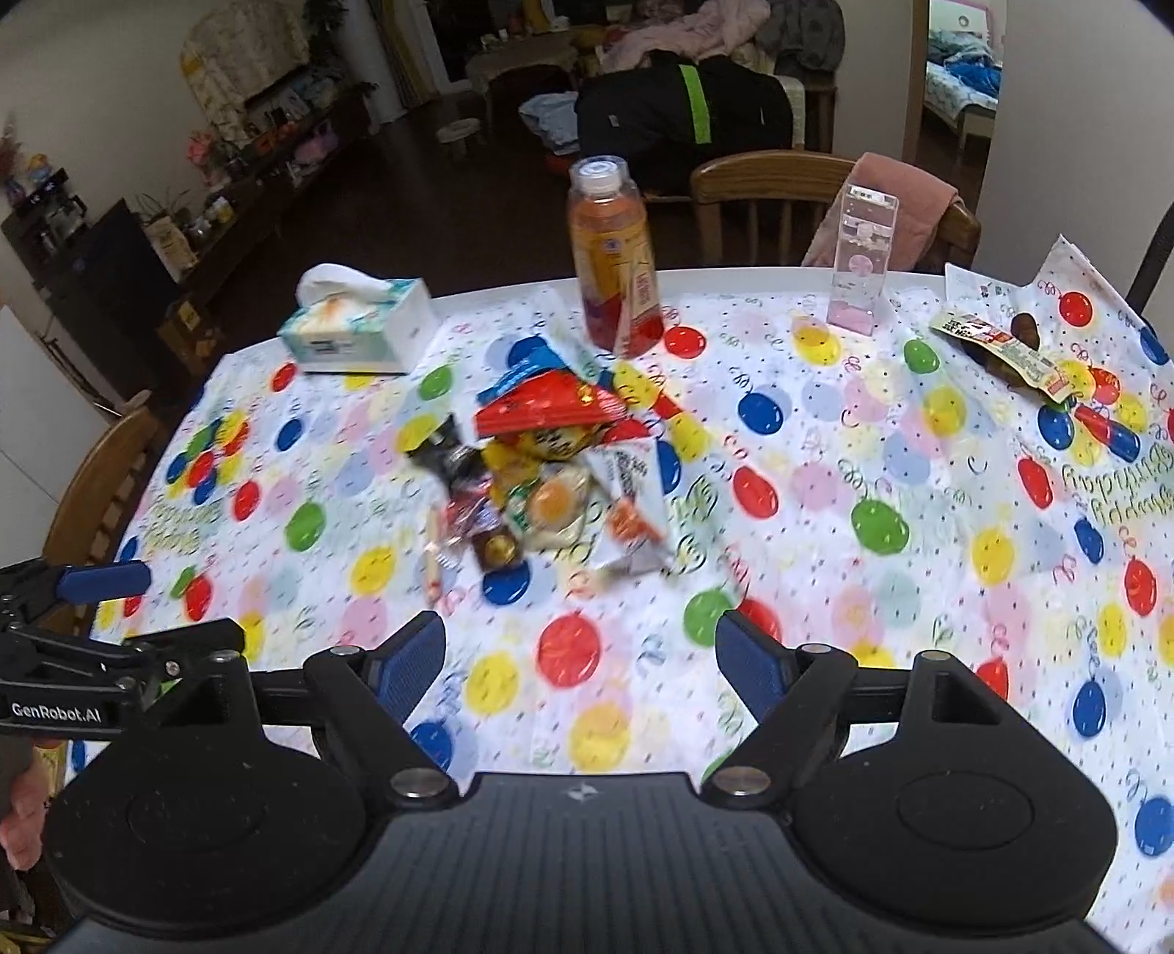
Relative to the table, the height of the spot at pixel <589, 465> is 2.5 centimetres.
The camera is 34.8 centimetres above the table.
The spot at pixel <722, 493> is 1.6 centimetres above the table.
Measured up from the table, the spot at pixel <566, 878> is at 29.5 centimetres.
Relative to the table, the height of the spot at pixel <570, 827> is 29.0 centimetres.
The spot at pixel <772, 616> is 1.6 centimetres above the table.
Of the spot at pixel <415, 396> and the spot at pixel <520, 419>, the spot at pixel <415, 396> is lower.
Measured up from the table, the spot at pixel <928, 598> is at 0.0 centimetres.
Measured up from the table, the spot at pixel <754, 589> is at 1.7 centimetres.
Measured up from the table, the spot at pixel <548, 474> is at 3.0 centimetres.
